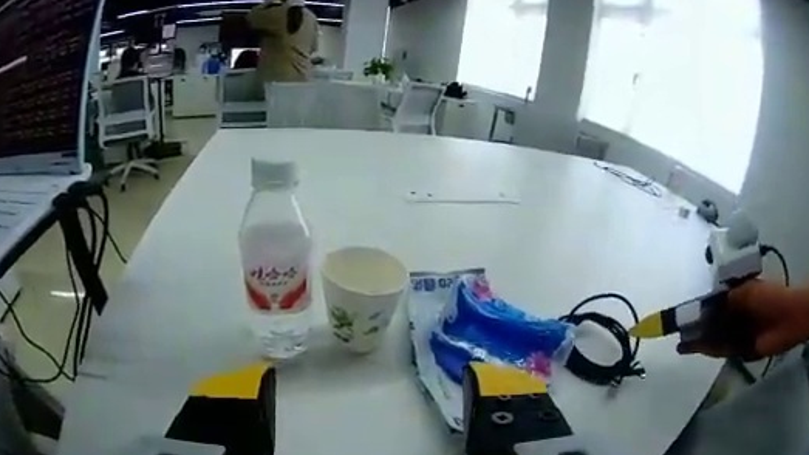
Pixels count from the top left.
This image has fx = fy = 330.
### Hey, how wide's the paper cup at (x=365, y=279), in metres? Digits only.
0.064

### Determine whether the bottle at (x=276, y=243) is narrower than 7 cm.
yes

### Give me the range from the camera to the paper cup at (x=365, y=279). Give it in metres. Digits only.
0.287

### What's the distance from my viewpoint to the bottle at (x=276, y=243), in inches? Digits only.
8.5

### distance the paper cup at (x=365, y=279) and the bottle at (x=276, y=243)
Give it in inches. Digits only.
3.9

